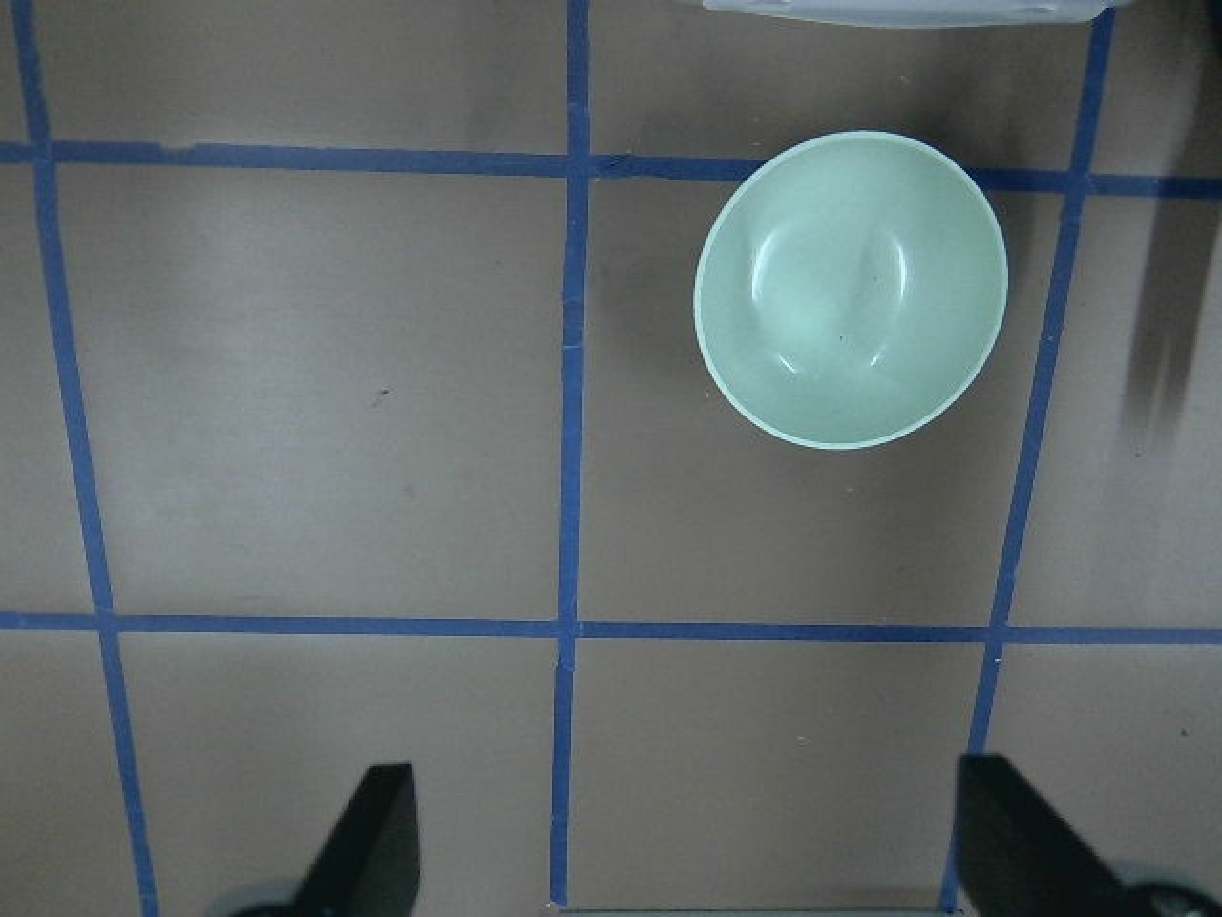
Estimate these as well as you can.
the green bowl width across ... 134 mm
the green bowl camera depth ... 430 mm
